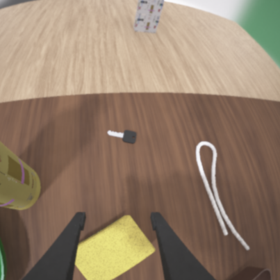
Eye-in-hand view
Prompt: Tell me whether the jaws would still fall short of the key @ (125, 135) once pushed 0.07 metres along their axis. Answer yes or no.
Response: Yes.

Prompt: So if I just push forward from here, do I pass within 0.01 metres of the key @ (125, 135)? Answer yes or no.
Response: No.

